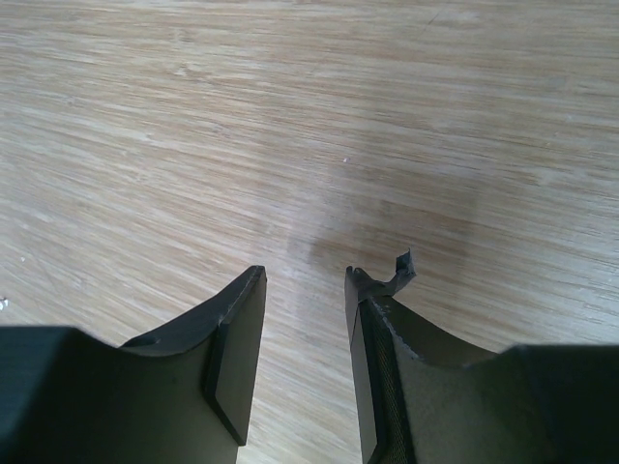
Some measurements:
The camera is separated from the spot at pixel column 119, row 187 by 0.21 m.
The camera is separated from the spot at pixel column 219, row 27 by 0.17 m.
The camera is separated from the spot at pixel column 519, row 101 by 0.12 m.
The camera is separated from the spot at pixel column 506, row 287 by 0.13 m.
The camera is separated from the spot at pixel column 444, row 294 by 0.14 m.
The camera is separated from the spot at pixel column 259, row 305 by 0.13 m.
